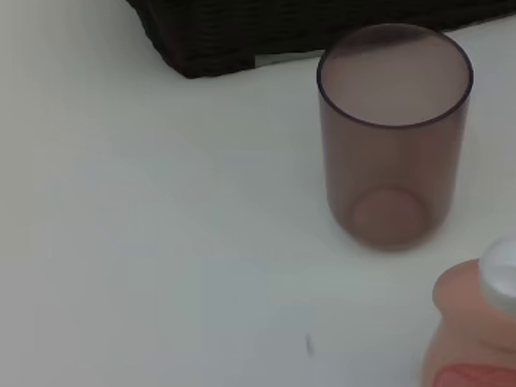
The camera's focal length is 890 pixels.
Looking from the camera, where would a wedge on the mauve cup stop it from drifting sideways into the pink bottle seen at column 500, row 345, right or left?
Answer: right
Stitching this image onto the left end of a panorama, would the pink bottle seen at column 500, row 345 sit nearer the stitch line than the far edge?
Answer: yes
